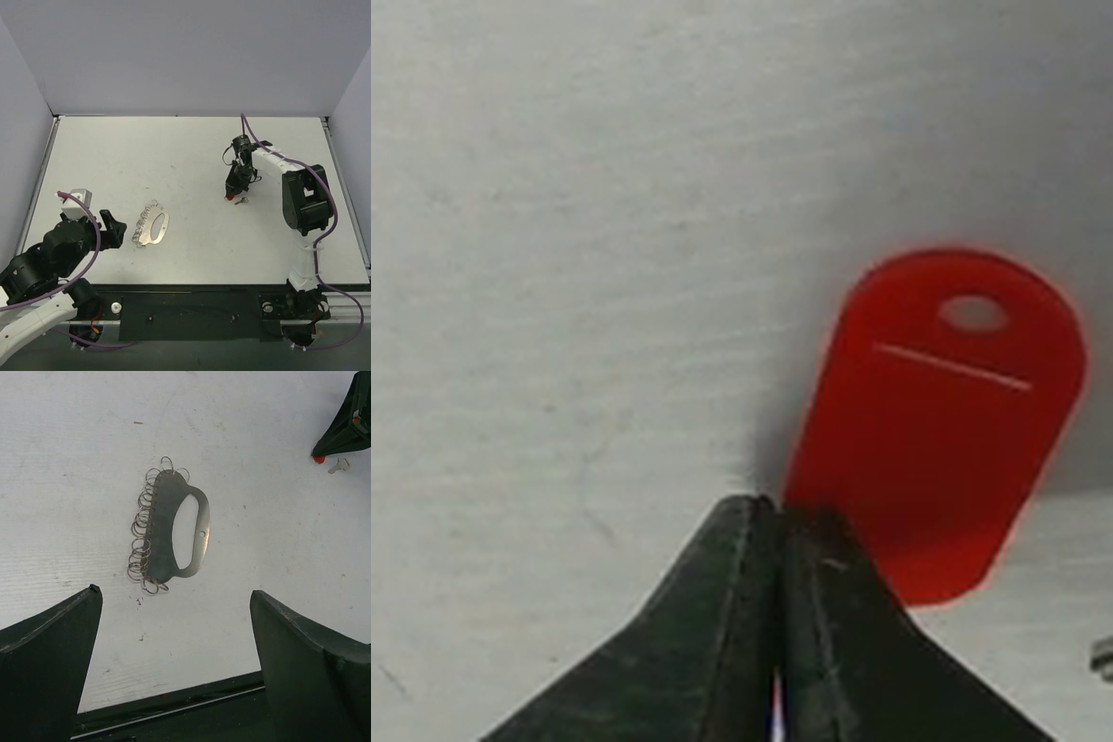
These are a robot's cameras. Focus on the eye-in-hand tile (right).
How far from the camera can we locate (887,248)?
12.5 centimetres

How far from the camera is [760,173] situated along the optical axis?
0.12 metres

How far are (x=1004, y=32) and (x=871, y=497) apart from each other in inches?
2.04

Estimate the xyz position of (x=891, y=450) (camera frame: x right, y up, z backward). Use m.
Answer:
(0.014, -0.007, -0.138)

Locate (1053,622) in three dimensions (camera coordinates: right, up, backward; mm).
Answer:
(33, -26, -155)

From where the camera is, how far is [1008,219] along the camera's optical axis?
0.12m

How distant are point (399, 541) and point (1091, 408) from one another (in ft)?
0.28

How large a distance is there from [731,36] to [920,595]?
6.5 centimetres

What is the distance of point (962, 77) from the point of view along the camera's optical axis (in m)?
0.11

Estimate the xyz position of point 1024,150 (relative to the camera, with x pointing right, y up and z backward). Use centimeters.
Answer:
(2.2, 1.7, -11.4)

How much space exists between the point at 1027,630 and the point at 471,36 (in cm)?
8.3

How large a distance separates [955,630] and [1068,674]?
14mm

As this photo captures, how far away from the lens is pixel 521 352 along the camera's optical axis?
0.479ft

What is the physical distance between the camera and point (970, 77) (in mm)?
111

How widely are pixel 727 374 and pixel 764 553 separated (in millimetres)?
20

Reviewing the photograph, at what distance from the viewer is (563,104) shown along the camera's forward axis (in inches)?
4.83

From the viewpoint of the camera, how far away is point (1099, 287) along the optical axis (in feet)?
0.40

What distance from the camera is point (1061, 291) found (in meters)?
0.12
